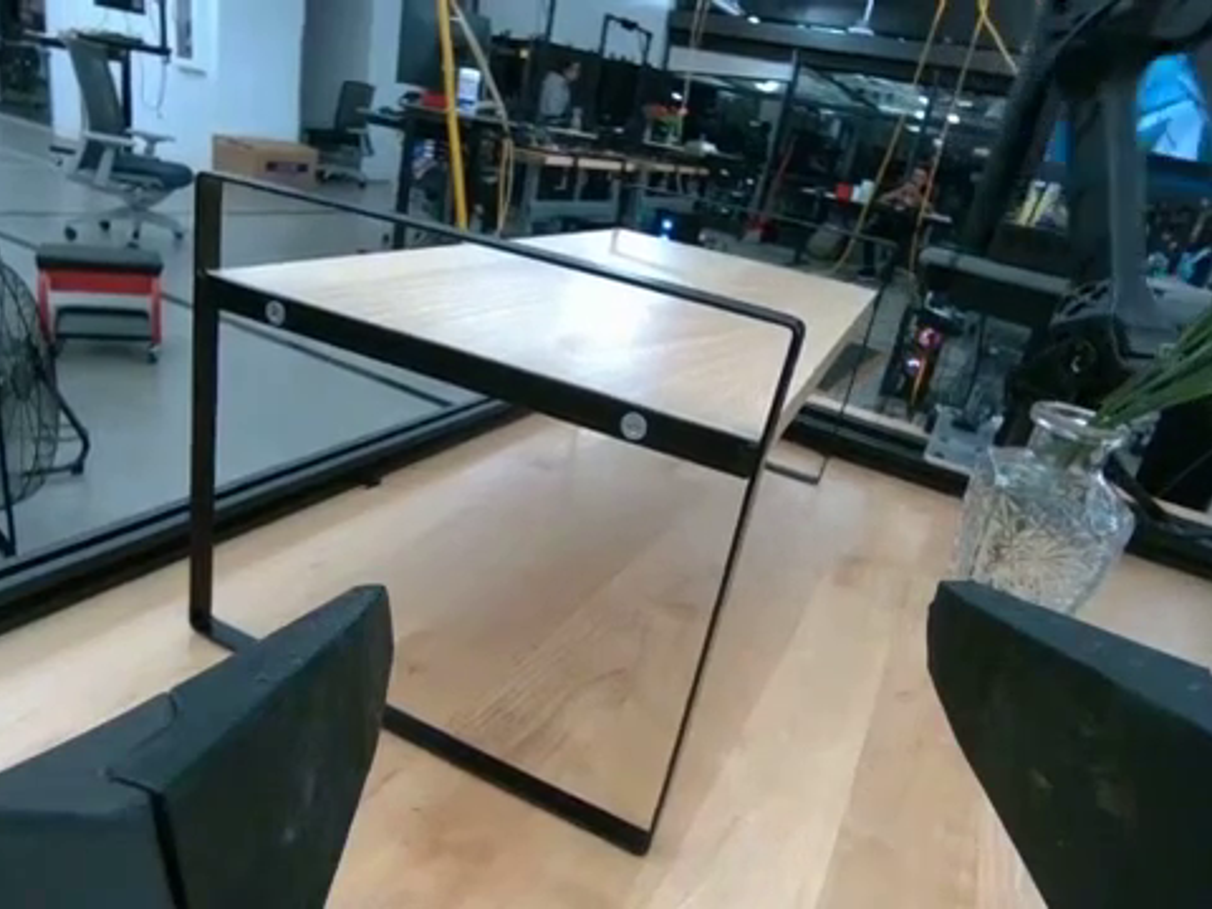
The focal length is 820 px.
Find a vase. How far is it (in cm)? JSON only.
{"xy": [1044, 531], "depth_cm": 37.3}
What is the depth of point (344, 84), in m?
4.173
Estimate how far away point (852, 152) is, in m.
3.706
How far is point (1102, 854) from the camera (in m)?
0.075
